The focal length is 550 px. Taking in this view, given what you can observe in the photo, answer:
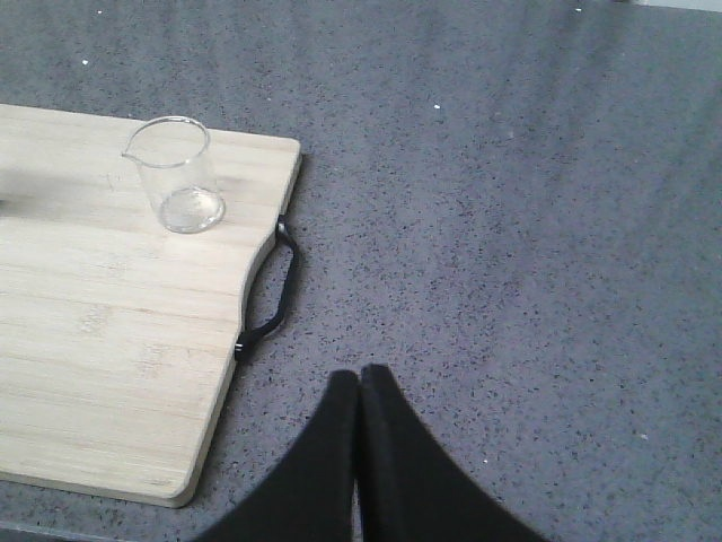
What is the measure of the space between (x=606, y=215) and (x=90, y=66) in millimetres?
480

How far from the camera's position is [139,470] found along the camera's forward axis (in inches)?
10.56

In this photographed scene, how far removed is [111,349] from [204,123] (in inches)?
9.36

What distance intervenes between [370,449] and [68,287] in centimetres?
30.9

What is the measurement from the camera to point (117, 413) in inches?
11.30

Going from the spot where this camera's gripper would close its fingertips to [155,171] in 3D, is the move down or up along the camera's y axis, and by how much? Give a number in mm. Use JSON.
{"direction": "up", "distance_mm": 83}

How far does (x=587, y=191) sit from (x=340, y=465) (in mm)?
414

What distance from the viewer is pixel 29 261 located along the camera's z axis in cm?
35.2

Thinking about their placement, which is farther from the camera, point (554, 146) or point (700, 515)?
point (554, 146)

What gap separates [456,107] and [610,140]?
0.14 m

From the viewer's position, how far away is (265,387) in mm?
320

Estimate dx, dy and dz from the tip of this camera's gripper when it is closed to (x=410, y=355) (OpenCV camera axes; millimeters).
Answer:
(27, 27, 221)

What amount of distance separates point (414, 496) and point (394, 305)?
29.2cm

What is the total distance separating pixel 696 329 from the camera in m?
0.36

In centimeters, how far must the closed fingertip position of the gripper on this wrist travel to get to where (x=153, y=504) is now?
19.9

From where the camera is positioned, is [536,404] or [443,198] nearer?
[536,404]

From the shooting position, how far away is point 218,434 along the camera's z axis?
0.986ft

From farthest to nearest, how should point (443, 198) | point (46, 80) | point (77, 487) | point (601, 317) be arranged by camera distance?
point (46, 80), point (443, 198), point (601, 317), point (77, 487)

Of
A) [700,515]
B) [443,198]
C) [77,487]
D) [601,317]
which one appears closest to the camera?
[77,487]

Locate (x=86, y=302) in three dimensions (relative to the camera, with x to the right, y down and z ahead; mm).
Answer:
(-167, 26, 332)

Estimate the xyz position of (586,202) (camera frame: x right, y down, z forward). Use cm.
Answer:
(17.3, -4.4, 43.4)

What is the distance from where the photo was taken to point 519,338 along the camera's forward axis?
35.0 cm

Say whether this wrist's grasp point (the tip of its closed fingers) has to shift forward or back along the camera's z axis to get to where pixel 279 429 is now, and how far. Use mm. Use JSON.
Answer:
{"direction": "forward", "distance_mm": 186}

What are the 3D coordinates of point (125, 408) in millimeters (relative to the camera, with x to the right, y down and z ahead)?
(-124, 77, 289)

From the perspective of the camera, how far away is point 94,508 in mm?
269

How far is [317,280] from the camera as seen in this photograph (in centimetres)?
37.3

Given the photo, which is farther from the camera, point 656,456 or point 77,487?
point 656,456
